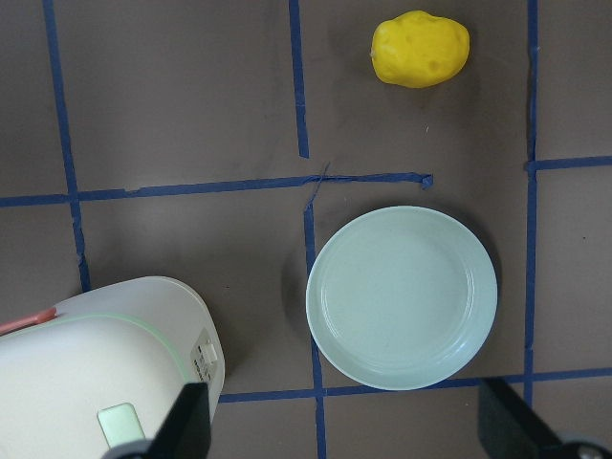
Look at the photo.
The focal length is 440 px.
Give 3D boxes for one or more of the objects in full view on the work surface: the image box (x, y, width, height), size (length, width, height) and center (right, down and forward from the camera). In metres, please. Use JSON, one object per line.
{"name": "light green plate", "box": [306, 207, 191, 183], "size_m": [0.195, 0.194, 0.021], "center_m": [0.101, 0.074, 0.474]}

